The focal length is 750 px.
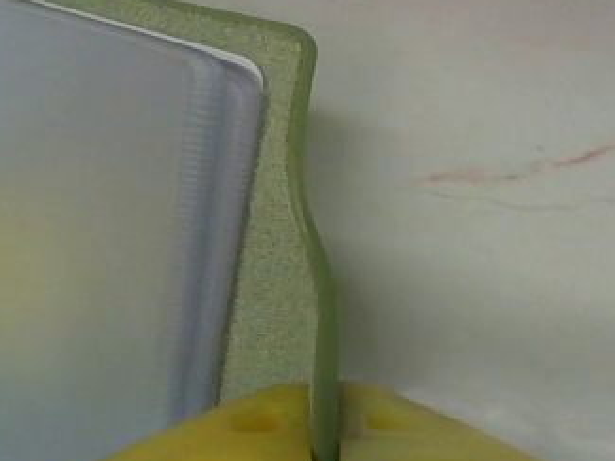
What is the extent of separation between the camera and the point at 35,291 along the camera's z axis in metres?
0.140

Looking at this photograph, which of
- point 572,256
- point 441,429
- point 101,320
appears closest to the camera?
point 441,429

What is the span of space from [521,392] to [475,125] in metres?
0.044

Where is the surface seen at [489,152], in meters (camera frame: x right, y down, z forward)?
(0.028, -0.012, 0.115)

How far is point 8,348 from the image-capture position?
14.6 cm

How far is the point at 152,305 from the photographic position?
13.1cm

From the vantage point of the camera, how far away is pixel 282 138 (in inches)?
4.77

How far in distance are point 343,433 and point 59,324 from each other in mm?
78

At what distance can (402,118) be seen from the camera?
0.118 metres

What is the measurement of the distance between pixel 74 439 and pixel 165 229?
1.90 inches

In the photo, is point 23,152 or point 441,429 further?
point 23,152

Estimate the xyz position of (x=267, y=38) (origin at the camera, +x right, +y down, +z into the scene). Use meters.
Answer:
(-0.006, -0.031, 0.119)

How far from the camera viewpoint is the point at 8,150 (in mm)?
135

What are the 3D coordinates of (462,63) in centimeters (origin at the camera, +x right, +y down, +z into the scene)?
(2.4, -2.6, 11.3)

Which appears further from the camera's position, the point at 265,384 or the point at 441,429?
the point at 265,384

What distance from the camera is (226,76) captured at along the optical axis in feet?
0.385

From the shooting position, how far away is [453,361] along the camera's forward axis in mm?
126

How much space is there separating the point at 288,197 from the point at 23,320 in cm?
5.9

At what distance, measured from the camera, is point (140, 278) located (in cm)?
13.1

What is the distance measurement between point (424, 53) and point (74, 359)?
0.276 ft

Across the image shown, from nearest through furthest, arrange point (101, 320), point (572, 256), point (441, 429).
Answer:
point (441, 429), point (572, 256), point (101, 320)
